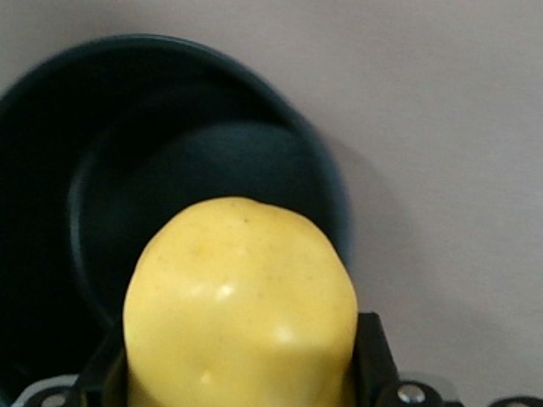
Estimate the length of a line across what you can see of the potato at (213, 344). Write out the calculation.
Real size ≈ 5.2 cm
Edges: (126, 348), (354, 340)
Size in pixels = √((354 - 126)² + (348 - 340)²) = 228 px
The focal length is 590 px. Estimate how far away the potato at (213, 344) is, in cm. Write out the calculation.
Distance = focal length × real size / size in pixels = 590 × 5.2 / 228 = 13.5 cm
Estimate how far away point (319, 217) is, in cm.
28.8
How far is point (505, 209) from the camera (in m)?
0.28
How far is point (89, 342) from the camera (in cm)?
29.2
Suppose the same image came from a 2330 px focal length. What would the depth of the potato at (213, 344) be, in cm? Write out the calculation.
Distance = focal length × real size / size in pixels = 2330 × 5.2 / 228 = 53.1 cm
